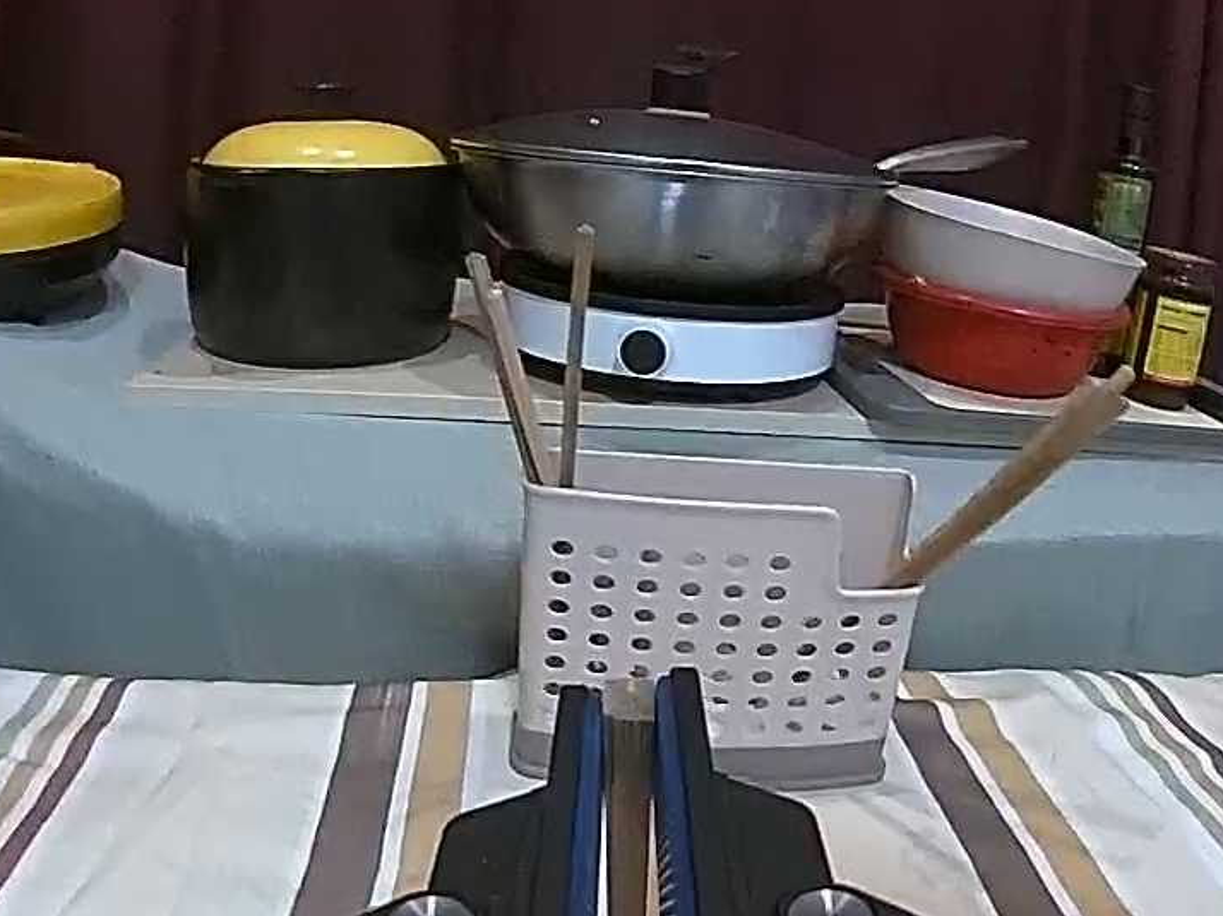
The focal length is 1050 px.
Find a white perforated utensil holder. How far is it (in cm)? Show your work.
Pixel: (740, 572)
Endpoints: (522, 611), (908, 631)
Span in pixels = sqrt((908 - 522)^2 + (631 - 611)^2) = 387 px
Real span: about 17.9 cm
Depth = focal length * real span / span in pixels = 1050 * 17.9 / 387 = 48.6 cm
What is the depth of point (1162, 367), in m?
0.79
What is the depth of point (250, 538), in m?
0.60
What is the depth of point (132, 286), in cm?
87.4
